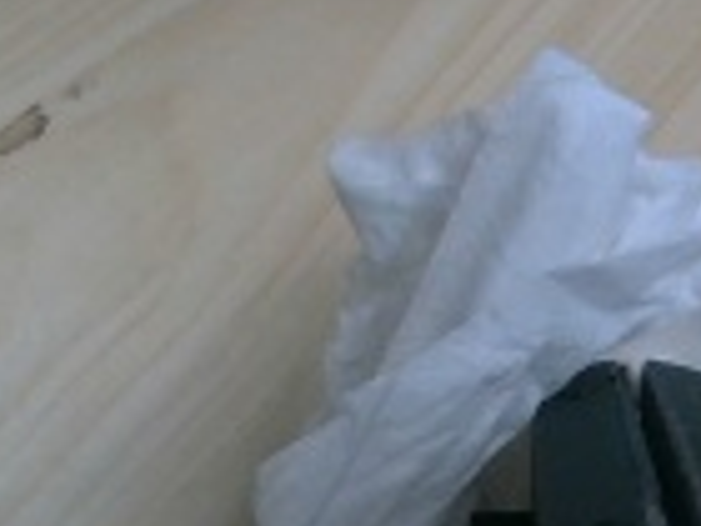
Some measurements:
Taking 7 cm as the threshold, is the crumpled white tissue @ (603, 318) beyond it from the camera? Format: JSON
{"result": true}
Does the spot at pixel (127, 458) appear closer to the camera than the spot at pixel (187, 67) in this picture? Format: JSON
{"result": true}
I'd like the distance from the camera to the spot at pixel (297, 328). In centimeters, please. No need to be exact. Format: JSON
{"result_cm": 16}
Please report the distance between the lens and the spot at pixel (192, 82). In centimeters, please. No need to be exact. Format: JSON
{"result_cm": 18}
